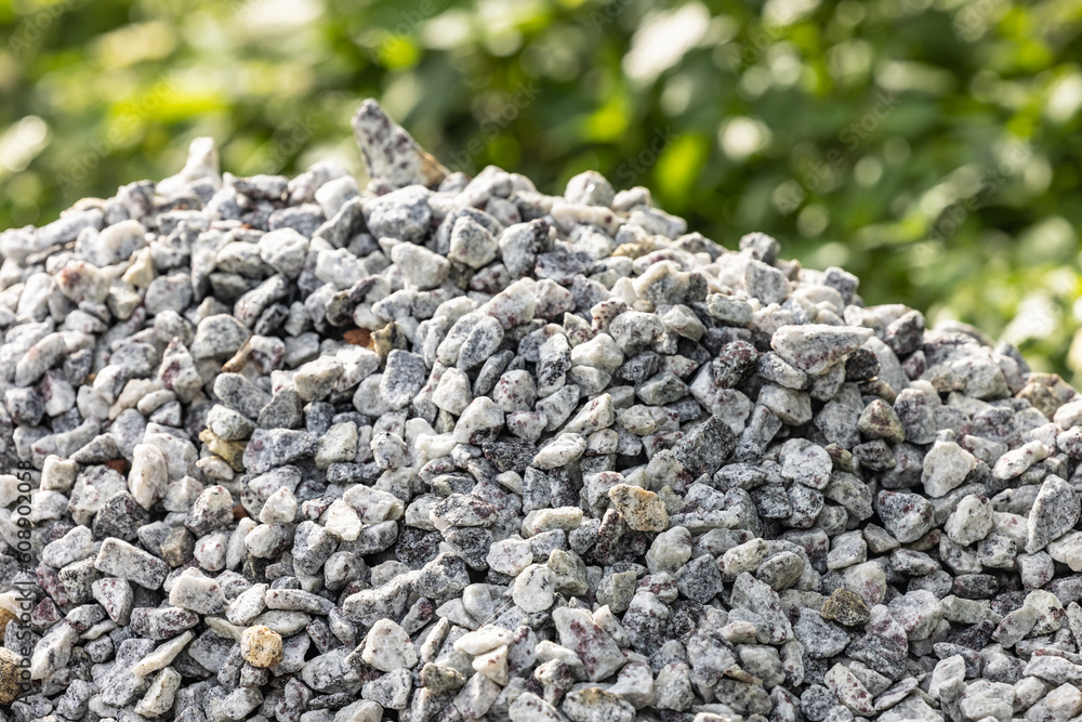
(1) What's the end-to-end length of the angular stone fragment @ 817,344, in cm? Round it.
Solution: 3
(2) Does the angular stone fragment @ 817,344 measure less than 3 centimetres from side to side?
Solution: yes
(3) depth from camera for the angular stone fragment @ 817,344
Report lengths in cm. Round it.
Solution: 49
